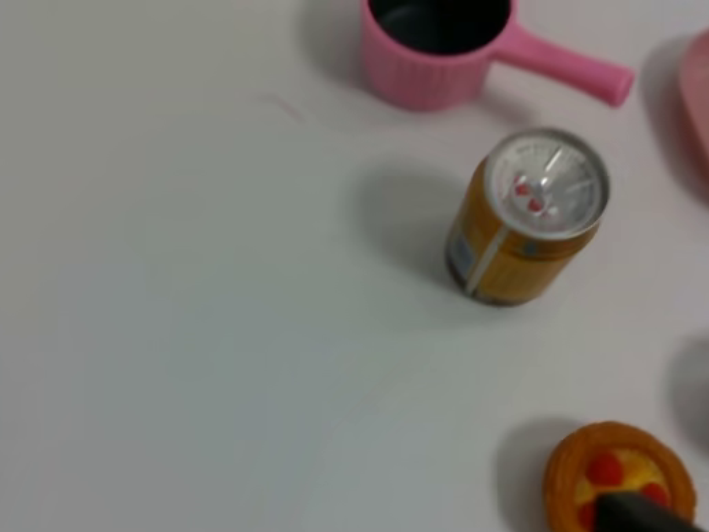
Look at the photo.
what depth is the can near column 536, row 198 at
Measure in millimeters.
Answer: I'd say 391 mm.
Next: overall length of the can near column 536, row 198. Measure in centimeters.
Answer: It's 10 cm long.
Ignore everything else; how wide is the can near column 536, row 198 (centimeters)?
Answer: 6 cm
